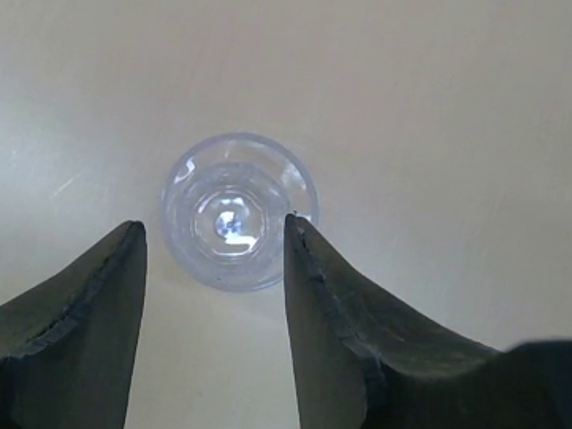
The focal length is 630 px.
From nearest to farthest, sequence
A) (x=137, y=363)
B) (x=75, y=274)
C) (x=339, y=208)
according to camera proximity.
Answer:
(x=75, y=274)
(x=137, y=363)
(x=339, y=208)

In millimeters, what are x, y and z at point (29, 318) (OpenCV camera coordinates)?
(-36, 15, 86)

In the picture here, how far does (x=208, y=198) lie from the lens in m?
0.318

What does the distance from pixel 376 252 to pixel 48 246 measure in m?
0.165

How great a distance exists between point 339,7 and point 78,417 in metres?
0.298

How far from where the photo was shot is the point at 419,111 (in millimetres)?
341

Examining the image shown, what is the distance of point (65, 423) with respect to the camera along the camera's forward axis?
0.079 metres

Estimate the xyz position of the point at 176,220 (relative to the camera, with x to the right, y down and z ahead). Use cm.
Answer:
(-5.5, 0.3, 31.5)

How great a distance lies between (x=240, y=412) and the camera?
0.310 metres

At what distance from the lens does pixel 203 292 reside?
313mm

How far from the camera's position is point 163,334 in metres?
0.308

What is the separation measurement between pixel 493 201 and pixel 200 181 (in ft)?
0.509

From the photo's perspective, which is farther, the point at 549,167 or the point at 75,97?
the point at 549,167

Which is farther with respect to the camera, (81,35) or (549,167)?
(549,167)

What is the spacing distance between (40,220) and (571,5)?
31.7cm

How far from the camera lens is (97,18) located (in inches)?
12.58

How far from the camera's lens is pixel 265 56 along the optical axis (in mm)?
331

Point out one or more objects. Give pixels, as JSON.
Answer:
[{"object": "lone glass", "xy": [236, 211]}]
